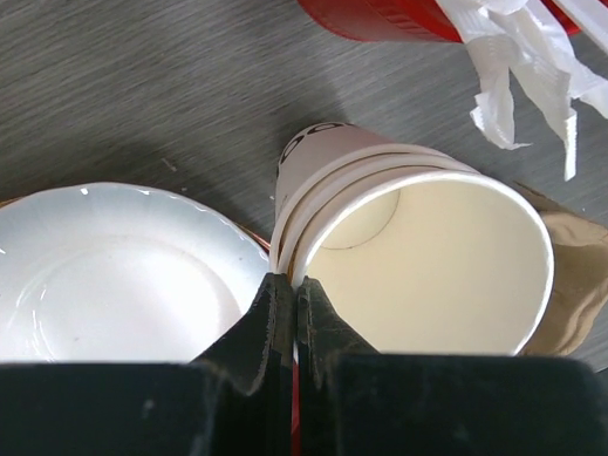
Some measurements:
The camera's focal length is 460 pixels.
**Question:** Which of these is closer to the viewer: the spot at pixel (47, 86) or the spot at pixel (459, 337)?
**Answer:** spot at pixel (459, 337)

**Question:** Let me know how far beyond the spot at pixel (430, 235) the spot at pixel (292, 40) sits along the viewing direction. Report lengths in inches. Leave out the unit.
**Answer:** 2.6

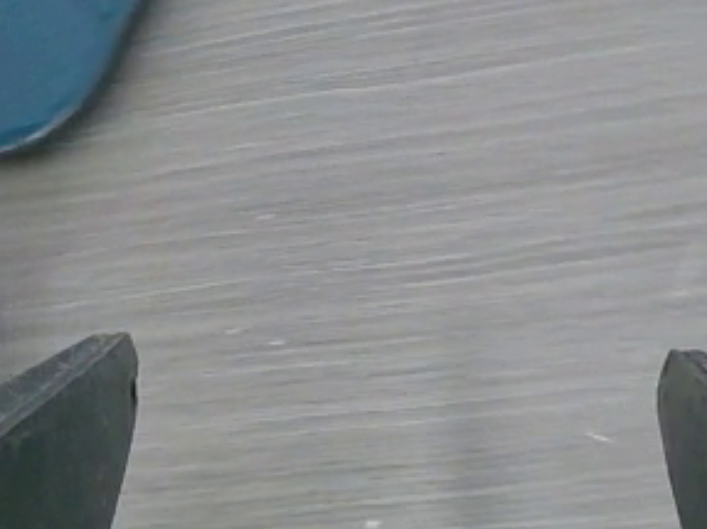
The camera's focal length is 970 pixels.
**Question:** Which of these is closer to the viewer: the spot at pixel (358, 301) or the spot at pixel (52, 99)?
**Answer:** spot at pixel (358, 301)

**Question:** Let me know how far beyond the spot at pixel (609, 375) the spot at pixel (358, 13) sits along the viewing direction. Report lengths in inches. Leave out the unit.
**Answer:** 4.4

